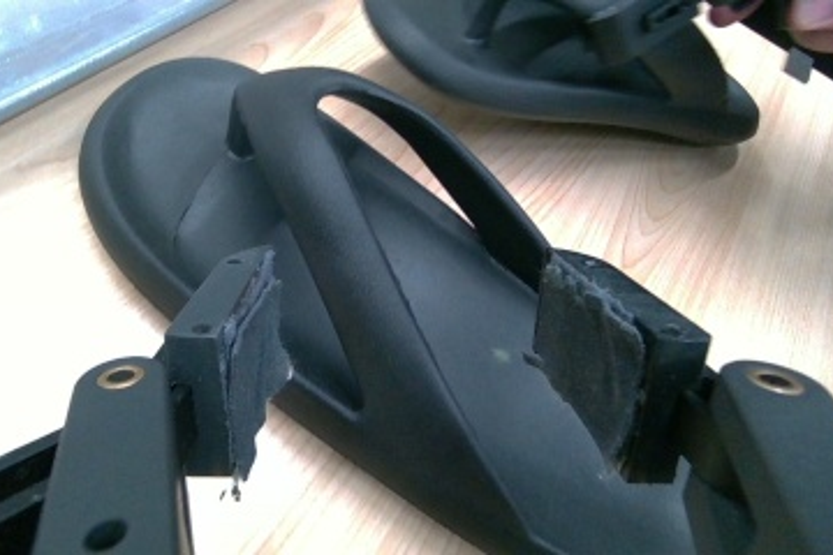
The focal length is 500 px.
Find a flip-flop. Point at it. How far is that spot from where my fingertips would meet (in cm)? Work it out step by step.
Where the fingertips would meet: pixel (403, 286), depth ~ 11.2 cm
Flip-flop: pixel (223, 172), depth ~ 20.5 cm
Ahead = object depth - fingertip depth = 20.5 - 11.2 = 9.3 cm
Right of the fingertips ~ -6.5 cm
Down from the fingertips ~ -4.5 cm
Total distance = sqrt(ahead**2 + right**2 + down**2) = sqrt(9.3**2 + (-6.5)**2 + (-4.5)**2) = 12.2 cm
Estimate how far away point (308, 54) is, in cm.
27.7
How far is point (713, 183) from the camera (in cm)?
31.1
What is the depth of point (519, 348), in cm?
18.4
